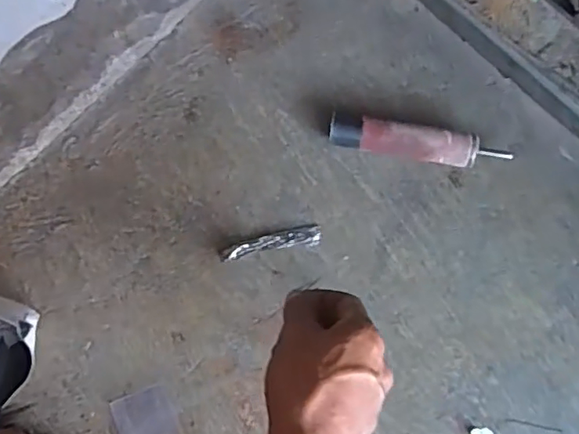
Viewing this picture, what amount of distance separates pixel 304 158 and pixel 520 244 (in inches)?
8.58

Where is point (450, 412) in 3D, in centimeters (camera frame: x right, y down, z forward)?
(14.1, 17.0, 48.9)

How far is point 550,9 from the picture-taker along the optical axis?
50.8 centimetres

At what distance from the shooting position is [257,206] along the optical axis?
525 mm

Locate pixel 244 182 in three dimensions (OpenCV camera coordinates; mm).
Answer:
(-42, -33, 529)

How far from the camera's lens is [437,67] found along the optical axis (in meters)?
0.54

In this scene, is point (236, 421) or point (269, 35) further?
point (269, 35)

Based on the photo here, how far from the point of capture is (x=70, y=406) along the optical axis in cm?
50.7

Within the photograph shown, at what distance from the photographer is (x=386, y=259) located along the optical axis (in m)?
0.51

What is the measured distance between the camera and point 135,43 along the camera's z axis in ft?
1.79

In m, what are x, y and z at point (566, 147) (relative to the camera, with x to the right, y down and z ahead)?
(0.268, -0.067, 0.520)

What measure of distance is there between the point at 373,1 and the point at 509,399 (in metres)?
0.40

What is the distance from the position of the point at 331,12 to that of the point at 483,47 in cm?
15.5

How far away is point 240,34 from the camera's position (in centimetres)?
55.3

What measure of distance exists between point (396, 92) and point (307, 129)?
9.6 cm

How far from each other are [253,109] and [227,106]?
26 mm

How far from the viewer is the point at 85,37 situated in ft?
1.75

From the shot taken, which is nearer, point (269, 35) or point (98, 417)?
point (98, 417)

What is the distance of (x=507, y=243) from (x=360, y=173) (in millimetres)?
151

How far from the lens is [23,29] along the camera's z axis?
54.4 cm

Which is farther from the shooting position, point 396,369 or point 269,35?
point 269,35
